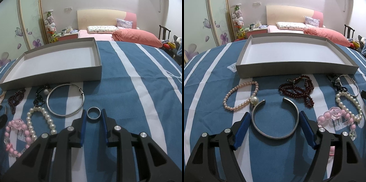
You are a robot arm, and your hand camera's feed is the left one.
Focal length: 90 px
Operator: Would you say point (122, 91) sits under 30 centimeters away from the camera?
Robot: yes
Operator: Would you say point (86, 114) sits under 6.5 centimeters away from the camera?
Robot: no
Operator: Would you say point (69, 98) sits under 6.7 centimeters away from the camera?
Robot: no
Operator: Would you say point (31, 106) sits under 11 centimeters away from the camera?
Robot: no
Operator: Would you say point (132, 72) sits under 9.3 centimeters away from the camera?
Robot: no
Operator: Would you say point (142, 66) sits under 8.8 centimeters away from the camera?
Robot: no
